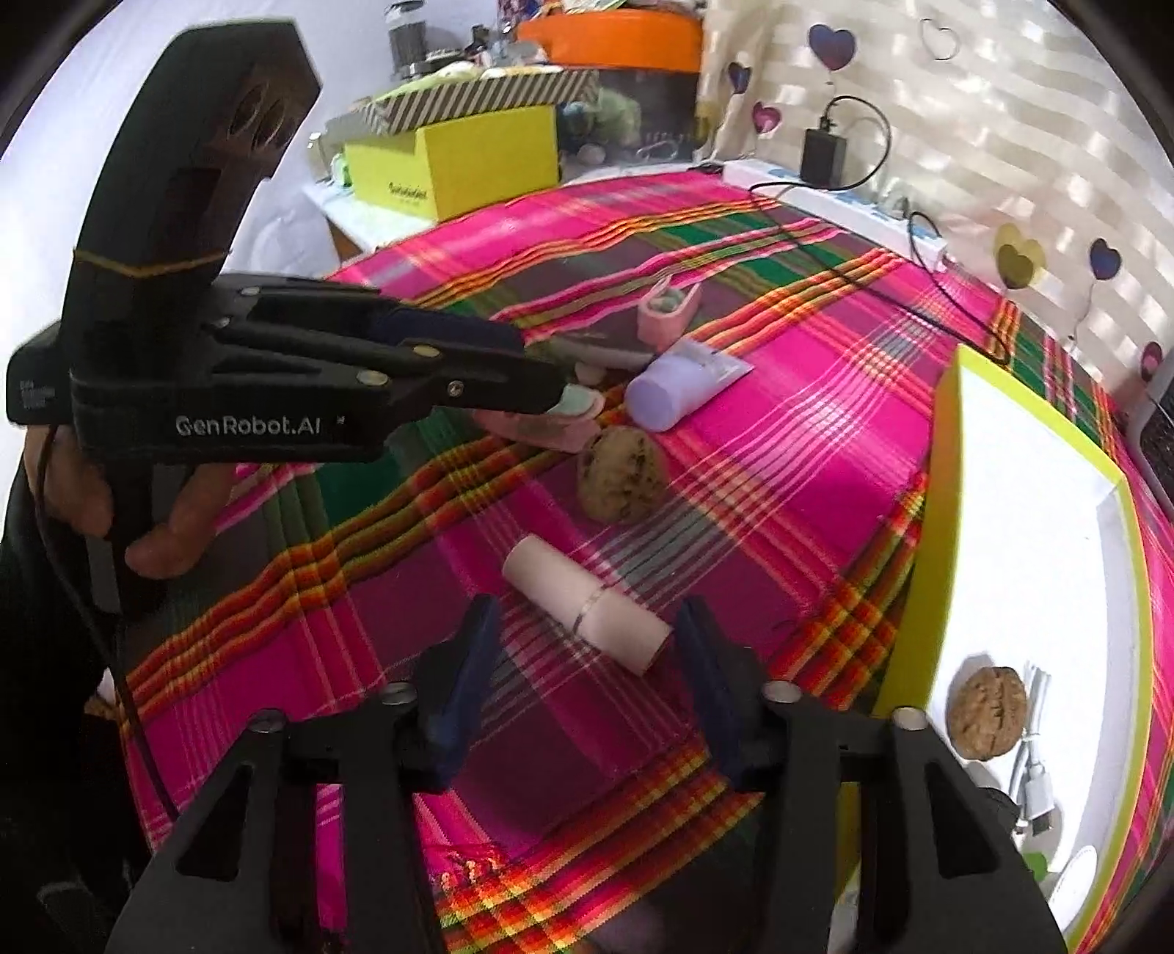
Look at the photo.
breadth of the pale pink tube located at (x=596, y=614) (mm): 16
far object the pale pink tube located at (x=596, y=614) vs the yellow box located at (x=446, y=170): yellow box
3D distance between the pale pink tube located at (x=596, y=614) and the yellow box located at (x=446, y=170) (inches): 15
